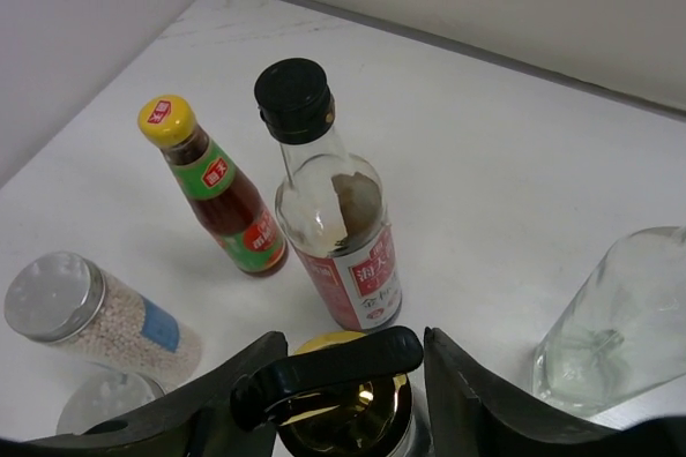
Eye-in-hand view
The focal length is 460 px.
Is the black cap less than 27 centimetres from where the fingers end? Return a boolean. true
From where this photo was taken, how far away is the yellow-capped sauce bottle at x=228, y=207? roughly 34 centimetres
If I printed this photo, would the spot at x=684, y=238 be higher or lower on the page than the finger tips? higher
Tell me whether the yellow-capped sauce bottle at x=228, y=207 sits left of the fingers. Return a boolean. true
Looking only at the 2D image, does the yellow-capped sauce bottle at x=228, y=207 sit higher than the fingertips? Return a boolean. true
